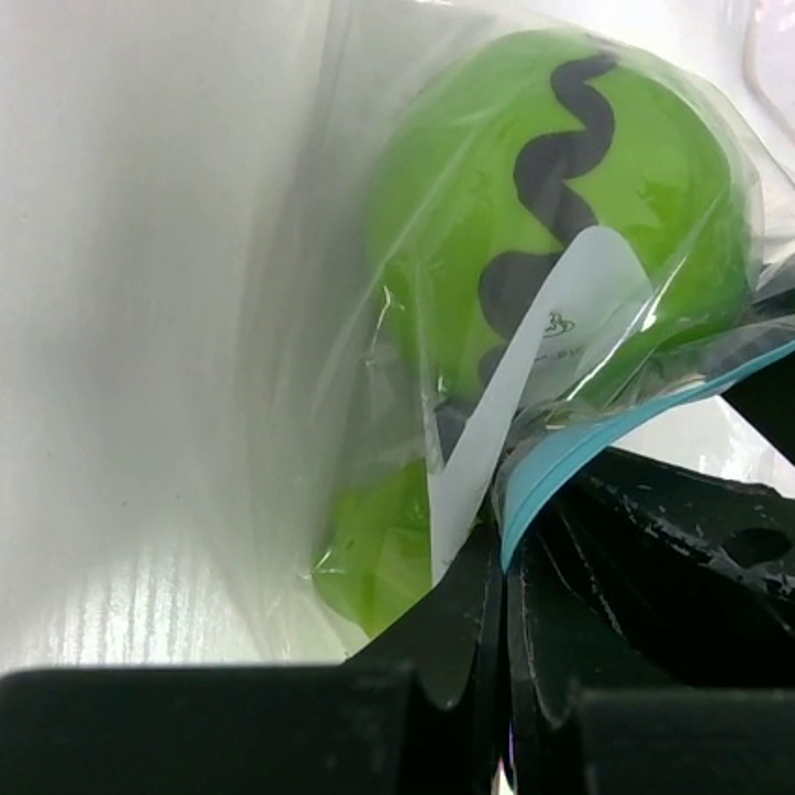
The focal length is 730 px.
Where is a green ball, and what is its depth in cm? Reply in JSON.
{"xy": [558, 131], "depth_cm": 12.6}
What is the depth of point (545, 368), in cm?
12.6
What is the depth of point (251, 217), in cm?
15.2
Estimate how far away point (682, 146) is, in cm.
12.7
